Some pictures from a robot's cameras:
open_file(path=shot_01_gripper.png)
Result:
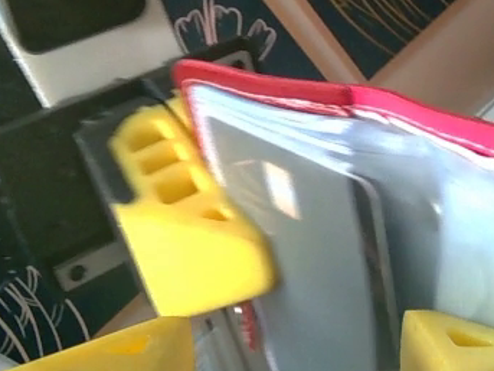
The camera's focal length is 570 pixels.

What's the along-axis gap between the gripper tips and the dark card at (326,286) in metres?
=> The dark card at (326,286) is 0.017 metres ahead.
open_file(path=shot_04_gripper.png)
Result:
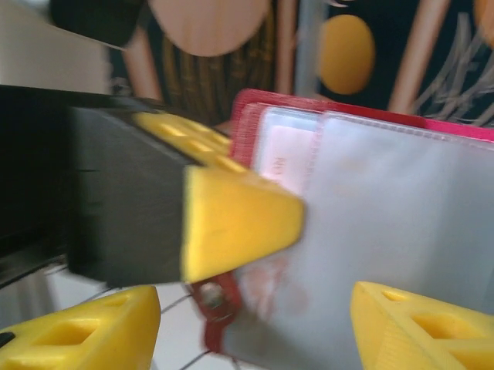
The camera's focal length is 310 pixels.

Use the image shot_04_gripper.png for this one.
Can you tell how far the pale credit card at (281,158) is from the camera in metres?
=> The depth is 0.096 metres.
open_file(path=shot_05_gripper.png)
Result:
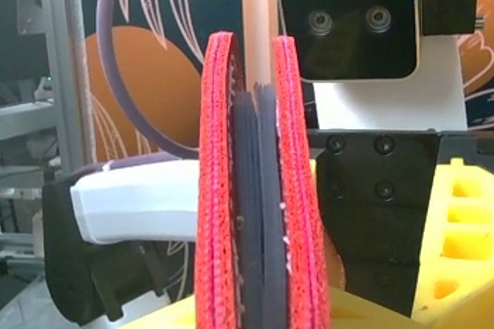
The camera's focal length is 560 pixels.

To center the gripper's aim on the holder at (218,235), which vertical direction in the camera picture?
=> Go up to aim at the holder at (218,235).
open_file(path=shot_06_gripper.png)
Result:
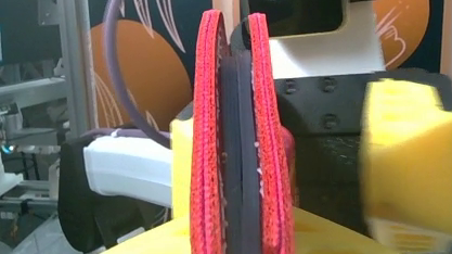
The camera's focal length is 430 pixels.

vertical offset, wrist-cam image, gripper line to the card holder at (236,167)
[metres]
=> Move 0.020 metres up.
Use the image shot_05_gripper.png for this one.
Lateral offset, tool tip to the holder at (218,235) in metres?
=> It comes to 0.006 metres to the left.
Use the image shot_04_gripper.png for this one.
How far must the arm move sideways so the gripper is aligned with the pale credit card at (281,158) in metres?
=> That's 0.009 metres to the right.
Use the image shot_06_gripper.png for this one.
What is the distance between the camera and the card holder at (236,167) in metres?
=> Estimated at 0.082 metres.
